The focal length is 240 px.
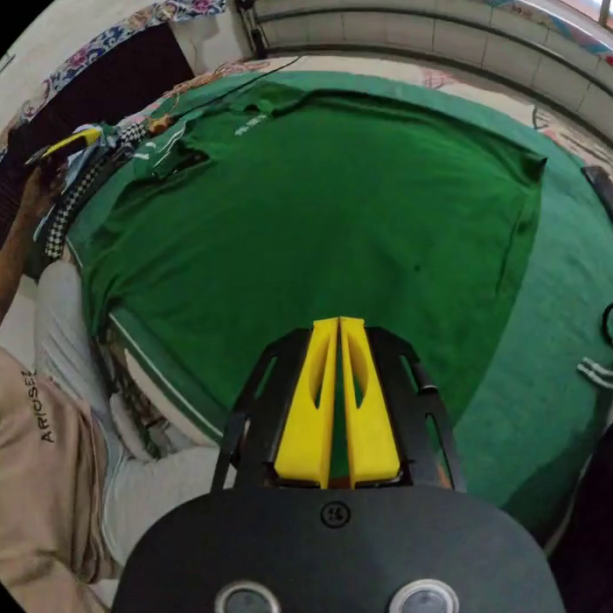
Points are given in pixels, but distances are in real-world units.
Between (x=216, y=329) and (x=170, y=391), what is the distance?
0.382 feet

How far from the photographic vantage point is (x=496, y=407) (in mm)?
204

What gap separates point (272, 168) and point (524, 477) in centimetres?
58.5

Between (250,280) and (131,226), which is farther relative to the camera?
(131,226)

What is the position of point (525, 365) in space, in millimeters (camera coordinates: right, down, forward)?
(254, 66, 208)

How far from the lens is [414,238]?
288 millimetres

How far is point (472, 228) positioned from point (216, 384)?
393 millimetres

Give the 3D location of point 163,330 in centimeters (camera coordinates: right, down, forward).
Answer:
(-21.1, 3.1, 33.3)

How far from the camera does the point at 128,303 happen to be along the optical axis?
1.211ft

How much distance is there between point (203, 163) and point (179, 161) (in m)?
0.09

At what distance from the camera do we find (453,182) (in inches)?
12.11

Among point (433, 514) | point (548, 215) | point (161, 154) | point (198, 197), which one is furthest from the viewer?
point (161, 154)

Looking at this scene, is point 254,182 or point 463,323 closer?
point 463,323

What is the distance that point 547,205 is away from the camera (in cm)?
26.0

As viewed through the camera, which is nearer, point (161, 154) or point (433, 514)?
point (433, 514)

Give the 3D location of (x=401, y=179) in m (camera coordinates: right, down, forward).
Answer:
(0.137, -0.195, 0.327)

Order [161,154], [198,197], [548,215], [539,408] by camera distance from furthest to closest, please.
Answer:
[161,154] > [198,197] > [548,215] > [539,408]

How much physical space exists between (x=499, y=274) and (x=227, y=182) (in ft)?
1.50

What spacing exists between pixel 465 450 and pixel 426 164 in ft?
1.34

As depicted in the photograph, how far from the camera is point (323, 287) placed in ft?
0.96

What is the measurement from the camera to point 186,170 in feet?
1.48

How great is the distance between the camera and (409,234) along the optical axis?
292mm

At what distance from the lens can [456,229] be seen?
0.28m
